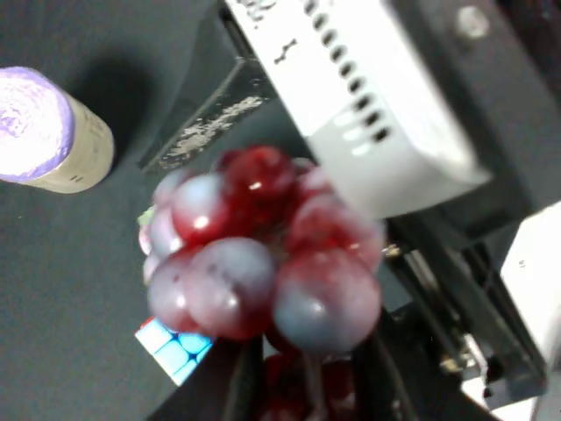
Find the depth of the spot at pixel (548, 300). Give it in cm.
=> around 50.3 cm
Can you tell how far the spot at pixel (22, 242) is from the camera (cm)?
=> around 41.0 cm
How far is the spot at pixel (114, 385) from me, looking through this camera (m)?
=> around 0.410 m
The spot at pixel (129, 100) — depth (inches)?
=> around 16.6 in
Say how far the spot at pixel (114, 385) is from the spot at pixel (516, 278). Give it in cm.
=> around 35.6 cm
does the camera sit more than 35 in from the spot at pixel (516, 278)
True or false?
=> false
